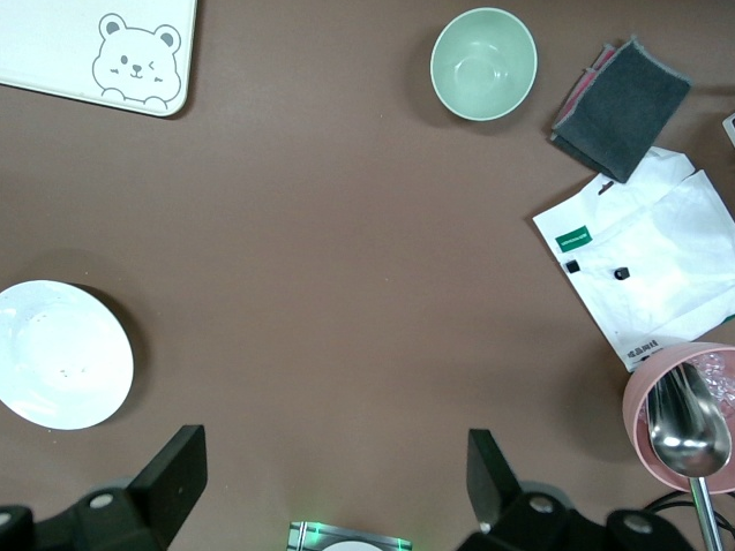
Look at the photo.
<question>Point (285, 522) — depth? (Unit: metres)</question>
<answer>~0.705 metres</answer>
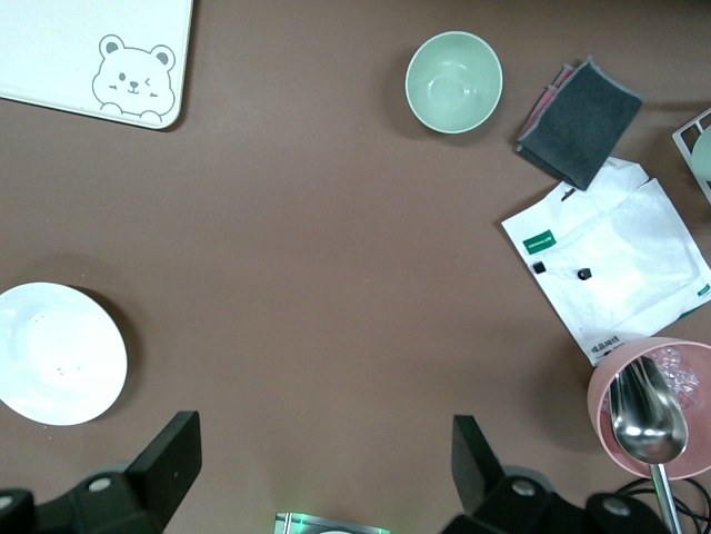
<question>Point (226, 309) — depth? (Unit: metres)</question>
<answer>~0.648 metres</answer>
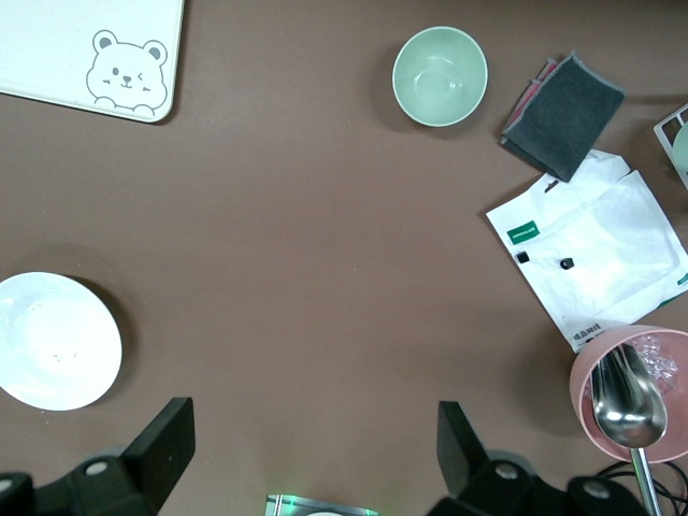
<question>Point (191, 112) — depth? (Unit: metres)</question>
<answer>~0.591 metres</answer>
